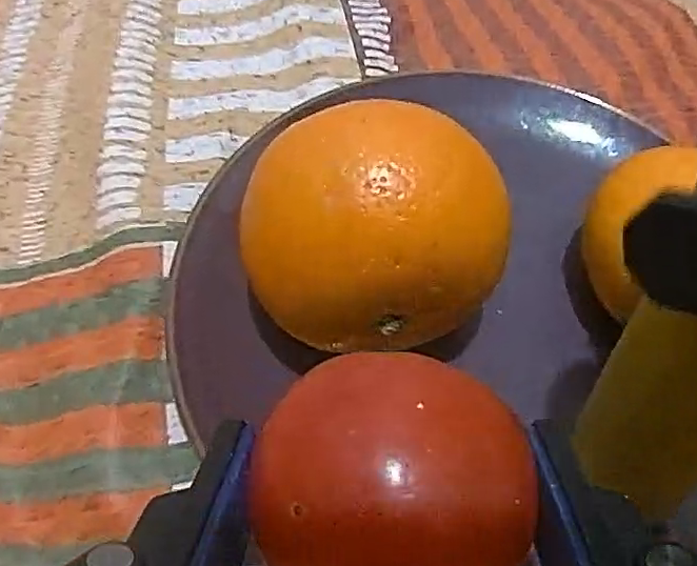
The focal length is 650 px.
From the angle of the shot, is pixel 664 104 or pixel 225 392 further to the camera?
pixel 664 104

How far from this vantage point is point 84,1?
26.1cm

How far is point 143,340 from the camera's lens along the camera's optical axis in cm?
17.7

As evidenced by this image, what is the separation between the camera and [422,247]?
0.14 metres

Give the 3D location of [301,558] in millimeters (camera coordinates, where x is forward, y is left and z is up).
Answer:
(92, 8, -42)

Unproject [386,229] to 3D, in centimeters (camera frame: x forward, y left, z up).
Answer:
(13.9, -0.8, 1.1)

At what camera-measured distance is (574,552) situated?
0.08 m

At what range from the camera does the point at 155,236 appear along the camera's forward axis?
194 millimetres

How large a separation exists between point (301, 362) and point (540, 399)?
0.225 ft

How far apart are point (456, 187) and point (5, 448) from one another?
143 millimetres

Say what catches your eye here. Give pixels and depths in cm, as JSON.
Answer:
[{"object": "red tomato", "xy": [393, 487], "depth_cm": 9.0}, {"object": "striped patchwork cloth", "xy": [56, 98], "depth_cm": 23.3}, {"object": "dark purple plate", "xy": [540, 129], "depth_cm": 22.3}]

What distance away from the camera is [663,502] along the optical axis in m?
0.13

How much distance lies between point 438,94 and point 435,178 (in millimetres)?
94

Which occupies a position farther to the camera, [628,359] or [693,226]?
[628,359]

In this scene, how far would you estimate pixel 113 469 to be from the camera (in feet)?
0.53

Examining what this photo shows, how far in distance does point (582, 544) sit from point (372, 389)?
4.0 cm

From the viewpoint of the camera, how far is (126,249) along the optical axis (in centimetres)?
19.2

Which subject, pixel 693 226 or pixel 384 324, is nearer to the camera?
pixel 693 226
